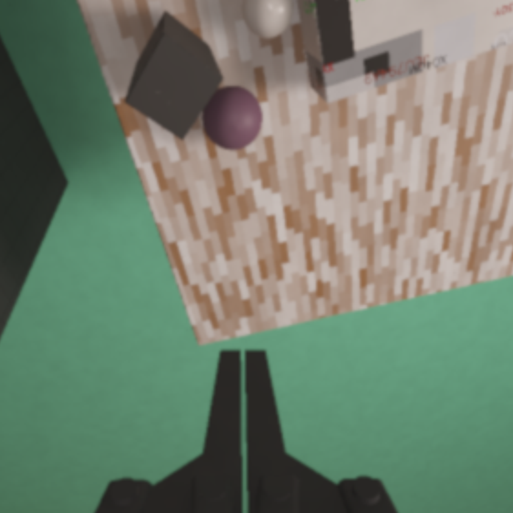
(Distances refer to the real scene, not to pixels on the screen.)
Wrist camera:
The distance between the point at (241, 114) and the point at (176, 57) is 11.1 cm.
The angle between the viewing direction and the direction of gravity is 35°.
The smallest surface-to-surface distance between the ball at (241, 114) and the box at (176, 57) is 2.0 cm.
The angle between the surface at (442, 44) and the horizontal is 0°.
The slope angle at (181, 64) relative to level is 1°.
